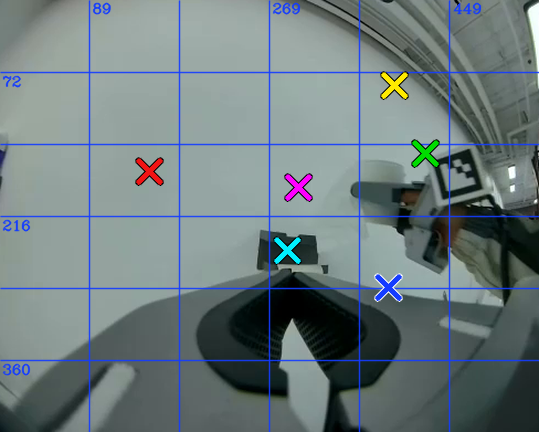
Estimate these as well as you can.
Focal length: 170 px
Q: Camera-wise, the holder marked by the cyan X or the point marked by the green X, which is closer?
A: The holder marked by the cyan X
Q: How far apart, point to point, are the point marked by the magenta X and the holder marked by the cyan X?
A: 7.0 inches
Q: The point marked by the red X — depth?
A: 14.5 inches
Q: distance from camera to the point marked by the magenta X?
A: 18.4 inches
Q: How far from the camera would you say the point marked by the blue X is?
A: 20.8 inches
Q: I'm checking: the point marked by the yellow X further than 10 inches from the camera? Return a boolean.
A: True
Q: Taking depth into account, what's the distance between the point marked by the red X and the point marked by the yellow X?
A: 55.0 inches
